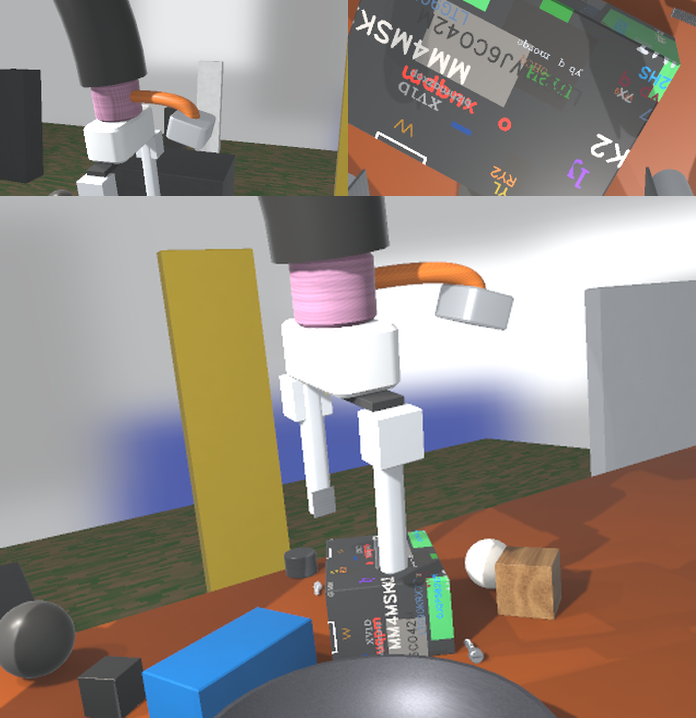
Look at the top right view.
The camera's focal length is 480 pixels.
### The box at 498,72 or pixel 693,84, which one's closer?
box at 498,72

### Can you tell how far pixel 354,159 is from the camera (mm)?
285

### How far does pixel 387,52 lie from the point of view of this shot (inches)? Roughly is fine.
8

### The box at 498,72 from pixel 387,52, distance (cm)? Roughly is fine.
5

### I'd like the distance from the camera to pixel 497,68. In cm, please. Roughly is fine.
18

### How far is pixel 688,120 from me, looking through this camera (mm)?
226

